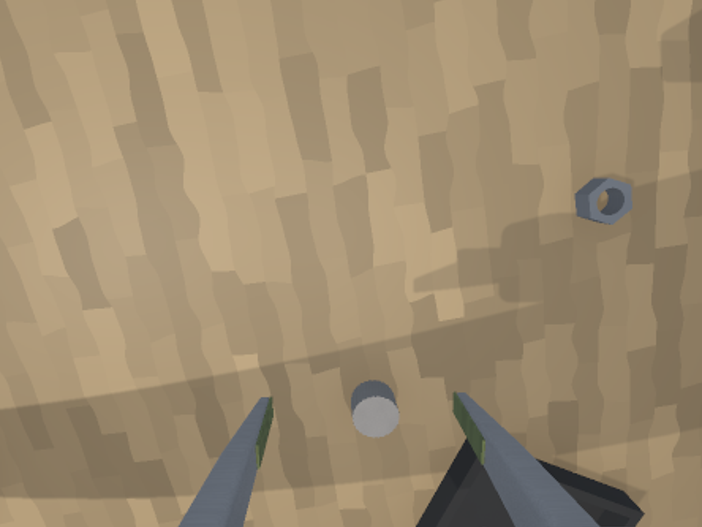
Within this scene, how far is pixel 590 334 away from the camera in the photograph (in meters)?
0.269

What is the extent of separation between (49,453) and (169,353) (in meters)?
0.131

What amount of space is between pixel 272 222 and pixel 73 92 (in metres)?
0.143

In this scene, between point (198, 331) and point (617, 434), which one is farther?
point (617, 434)

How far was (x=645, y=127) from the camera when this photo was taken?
238 mm

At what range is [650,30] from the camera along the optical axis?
0.738 ft

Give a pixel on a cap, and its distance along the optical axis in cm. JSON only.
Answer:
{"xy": [373, 409], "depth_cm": 25.1}

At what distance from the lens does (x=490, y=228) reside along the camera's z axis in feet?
0.811

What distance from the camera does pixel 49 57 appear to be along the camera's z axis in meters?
0.207

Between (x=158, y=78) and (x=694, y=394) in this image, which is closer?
(x=158, y=78)

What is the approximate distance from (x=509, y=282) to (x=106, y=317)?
28.2 centimetres

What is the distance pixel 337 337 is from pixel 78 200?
0.641 ft

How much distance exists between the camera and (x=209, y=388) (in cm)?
26.3

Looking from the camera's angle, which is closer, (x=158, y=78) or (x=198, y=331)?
(x=158, y=78)

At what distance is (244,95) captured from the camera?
0.219 metres

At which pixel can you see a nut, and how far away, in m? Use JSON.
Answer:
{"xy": [614, 201], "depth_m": 0.242}

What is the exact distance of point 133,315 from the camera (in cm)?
24.7

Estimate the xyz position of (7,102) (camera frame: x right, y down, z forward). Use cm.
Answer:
(-21.2, -9.9, 21.1)

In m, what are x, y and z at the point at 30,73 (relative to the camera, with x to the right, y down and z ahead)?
(-0.194, -0.115, 0.208)
